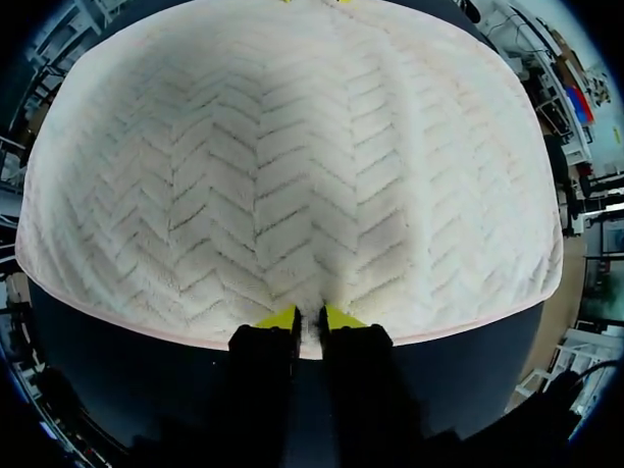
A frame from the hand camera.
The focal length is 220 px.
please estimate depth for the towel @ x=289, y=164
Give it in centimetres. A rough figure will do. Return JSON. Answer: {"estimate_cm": 12}
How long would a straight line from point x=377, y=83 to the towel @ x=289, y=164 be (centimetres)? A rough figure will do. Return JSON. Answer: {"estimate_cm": 9}
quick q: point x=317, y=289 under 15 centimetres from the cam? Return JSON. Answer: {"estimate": true}
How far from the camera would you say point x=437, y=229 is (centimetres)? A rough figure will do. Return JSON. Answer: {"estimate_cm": 12}
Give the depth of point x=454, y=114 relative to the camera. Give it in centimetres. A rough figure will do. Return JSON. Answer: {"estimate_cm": 13}
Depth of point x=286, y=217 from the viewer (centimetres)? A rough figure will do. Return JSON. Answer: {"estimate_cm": 11}
